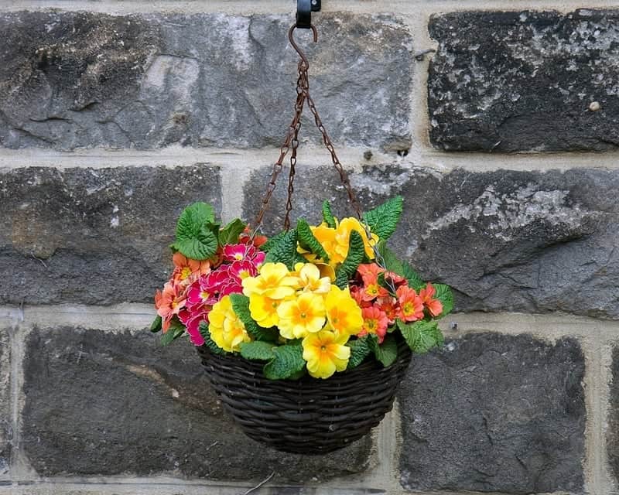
the flower arrangement estimated length	1.2 feet
true distance the flower arrangement at (299, 294) to the yellow primrose flower at (227, 326)	0.3 feet
the grey stone block at (142, 414) longest dimension	1.7 feet
